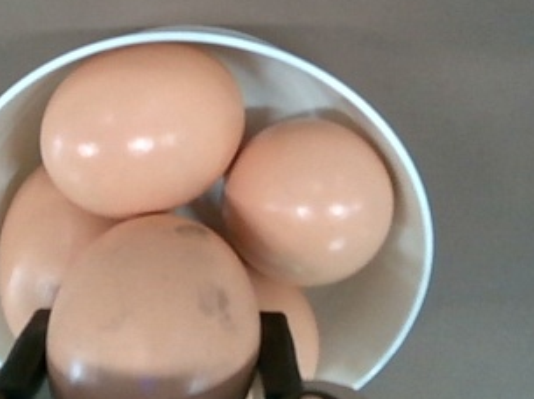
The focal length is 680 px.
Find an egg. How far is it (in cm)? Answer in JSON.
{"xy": [142, 125], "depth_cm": 14.5}
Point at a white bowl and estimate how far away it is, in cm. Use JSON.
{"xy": [368, 310], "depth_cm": 17.7}
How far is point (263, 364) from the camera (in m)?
0.13
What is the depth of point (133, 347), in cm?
12.4
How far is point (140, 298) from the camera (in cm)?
12.9
